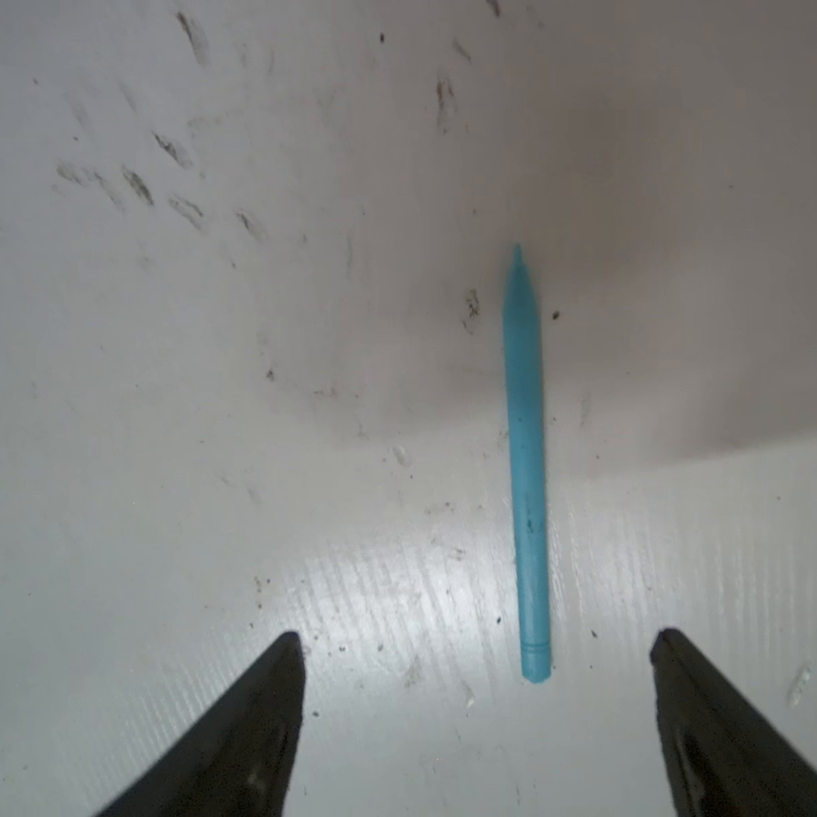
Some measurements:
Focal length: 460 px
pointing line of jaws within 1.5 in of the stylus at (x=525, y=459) yes
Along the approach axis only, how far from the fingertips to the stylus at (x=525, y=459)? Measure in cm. 4.3
